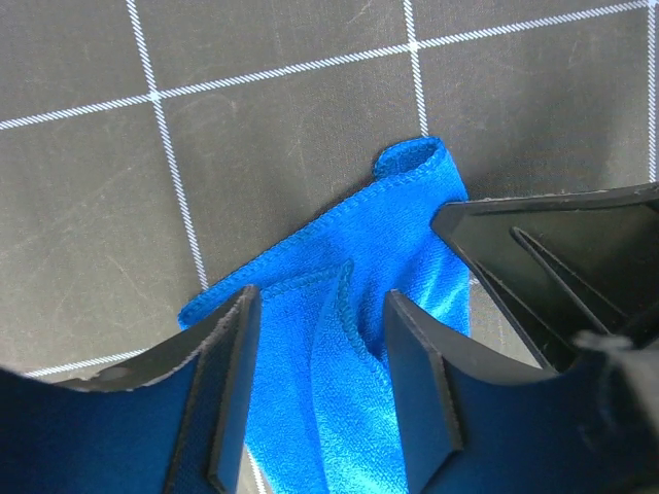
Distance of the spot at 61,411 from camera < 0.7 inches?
No.

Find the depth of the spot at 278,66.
6.5 inches.

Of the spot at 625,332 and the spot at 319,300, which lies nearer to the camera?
The spot at 625,332.

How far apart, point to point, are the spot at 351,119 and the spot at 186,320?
4.5 inches.

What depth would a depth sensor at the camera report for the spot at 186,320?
7.1 inches.

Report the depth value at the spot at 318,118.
6.7 inches.

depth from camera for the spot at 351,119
6.8 inches.

